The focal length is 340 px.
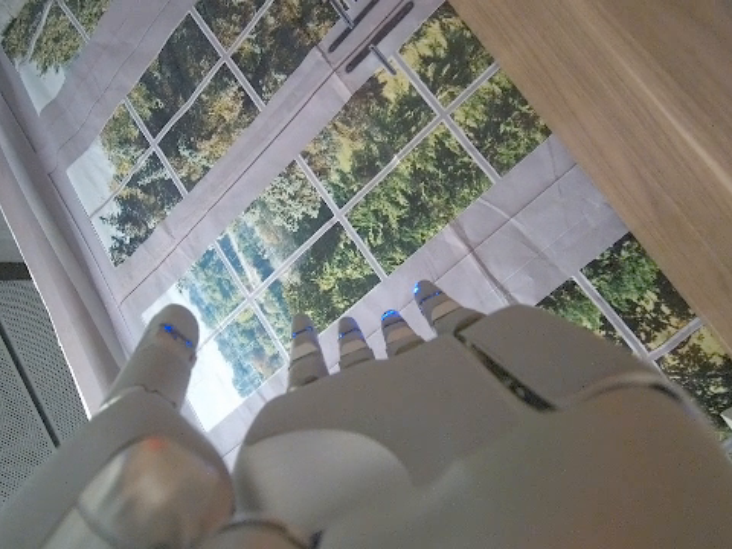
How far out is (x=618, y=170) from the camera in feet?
1.321

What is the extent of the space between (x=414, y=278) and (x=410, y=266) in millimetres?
17

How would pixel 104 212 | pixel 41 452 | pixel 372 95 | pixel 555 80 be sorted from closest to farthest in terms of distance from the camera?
pixel 555 80 < pixel 372 95 < pixel 104 212 < pixel 41 452

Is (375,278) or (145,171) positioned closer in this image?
(375,278)

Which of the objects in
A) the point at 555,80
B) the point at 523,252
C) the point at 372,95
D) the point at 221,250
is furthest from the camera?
the point at 221,250

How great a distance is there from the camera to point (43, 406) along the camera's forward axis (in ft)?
3.652

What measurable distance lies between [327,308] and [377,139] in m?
0.251

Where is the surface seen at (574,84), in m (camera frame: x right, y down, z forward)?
(0.218, -0.183, 0.377)

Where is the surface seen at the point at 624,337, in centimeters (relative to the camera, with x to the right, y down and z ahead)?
(33.1, 7.5, 45.9)

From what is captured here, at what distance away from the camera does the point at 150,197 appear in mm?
625

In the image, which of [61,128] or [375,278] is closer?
[375,278]

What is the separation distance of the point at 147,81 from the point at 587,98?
0.718 m

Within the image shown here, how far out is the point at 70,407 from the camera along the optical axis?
3.847 ft

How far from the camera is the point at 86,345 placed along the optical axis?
61.9 cm

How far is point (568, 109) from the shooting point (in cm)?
41.2

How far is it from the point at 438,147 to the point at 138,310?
0.594 meters

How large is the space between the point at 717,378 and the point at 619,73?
368 millimetres

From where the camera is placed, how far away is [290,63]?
0.561 meters

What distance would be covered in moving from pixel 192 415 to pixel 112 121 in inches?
21.70

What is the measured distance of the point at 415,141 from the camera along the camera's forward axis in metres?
0.513

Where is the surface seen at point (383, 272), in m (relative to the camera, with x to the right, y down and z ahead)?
(0.025, -0.003, 0.519)

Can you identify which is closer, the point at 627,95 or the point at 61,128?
the point at 627,95

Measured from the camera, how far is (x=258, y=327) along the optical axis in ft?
1.842
